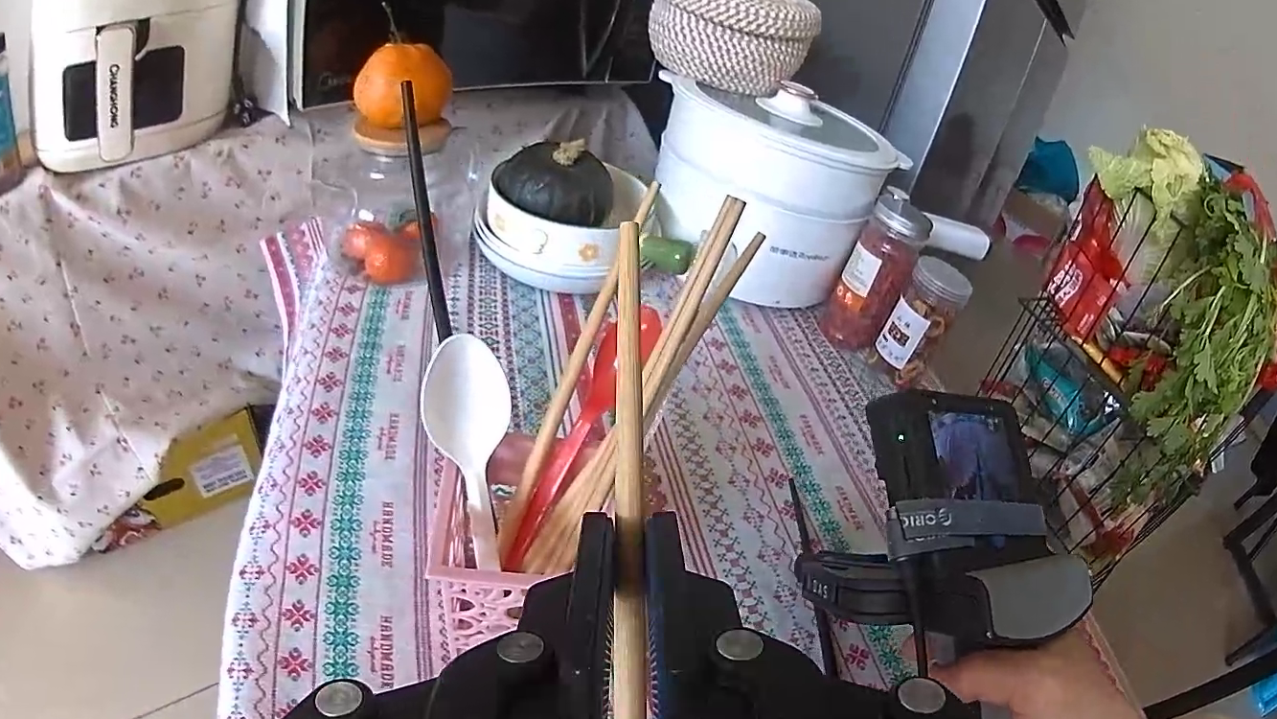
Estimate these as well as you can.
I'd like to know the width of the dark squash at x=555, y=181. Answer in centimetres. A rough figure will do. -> Around 10 cm.
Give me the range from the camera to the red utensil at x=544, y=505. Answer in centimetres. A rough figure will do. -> Around 26 cm.
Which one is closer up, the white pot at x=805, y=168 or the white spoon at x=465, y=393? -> The white spoon.
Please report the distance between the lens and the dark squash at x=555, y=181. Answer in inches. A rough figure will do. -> Around 18 in.
